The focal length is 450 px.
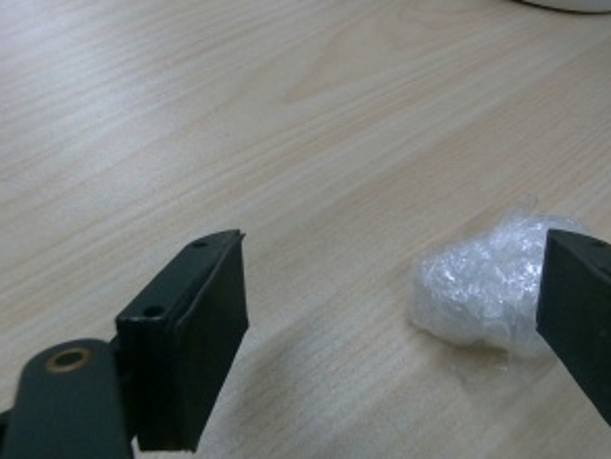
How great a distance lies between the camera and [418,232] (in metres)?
0.14

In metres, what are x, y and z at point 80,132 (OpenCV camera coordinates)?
(-0.084, -0.037, 0.180)

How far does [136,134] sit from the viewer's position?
6.96 inches

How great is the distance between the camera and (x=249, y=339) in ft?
0.42

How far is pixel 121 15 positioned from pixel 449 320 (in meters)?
0.21

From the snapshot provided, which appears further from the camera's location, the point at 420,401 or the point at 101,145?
the point at 101,145

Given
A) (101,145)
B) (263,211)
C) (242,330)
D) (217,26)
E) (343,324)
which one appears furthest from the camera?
(217,26)

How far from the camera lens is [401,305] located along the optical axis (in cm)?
12.8

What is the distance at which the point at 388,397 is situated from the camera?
114 millimetres

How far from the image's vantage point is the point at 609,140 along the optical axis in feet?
0.52

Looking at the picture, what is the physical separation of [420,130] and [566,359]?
10.6 cm

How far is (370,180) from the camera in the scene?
0.511 ft

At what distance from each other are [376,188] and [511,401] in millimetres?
78

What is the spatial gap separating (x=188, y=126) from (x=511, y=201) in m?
0.12

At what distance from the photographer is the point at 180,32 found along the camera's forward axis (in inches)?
8.42

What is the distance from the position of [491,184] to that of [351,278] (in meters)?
0.06

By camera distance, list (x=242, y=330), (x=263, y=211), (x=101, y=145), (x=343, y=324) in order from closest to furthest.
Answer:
(x=242, y=330)
(x=343, y=324)
(x=263, y=211)
(x=101, y=145)

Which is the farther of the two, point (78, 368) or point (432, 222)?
point (432, 222)

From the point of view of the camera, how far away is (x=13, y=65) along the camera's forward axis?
0.21m

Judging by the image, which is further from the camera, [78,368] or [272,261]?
[272,261]

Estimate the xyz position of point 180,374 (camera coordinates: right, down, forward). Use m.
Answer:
(-0.018, 0.021, 0.069)

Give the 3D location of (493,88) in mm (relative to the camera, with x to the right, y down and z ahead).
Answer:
(77, -58, 178)

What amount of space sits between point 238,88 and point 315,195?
0.213 feet
